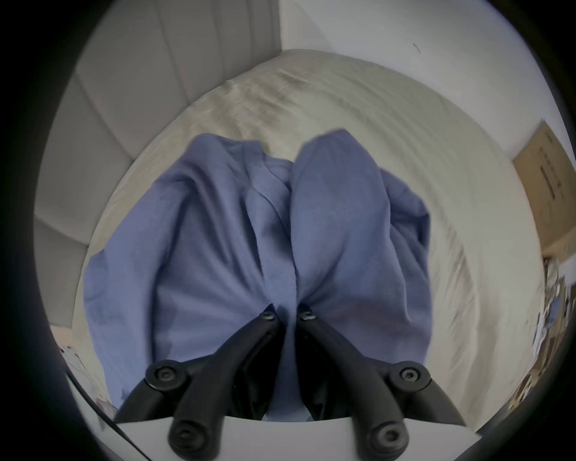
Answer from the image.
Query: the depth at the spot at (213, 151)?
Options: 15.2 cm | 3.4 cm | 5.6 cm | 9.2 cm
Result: 15.2 cm
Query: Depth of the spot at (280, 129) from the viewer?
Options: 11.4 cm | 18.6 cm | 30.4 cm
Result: 18.6 cm
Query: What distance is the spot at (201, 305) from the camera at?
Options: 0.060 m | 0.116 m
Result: 0.116 m
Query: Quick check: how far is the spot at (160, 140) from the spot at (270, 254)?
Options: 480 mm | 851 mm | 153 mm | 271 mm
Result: 271 mm
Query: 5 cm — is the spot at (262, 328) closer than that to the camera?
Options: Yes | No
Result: No
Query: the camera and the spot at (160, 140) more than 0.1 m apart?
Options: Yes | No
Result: Yes
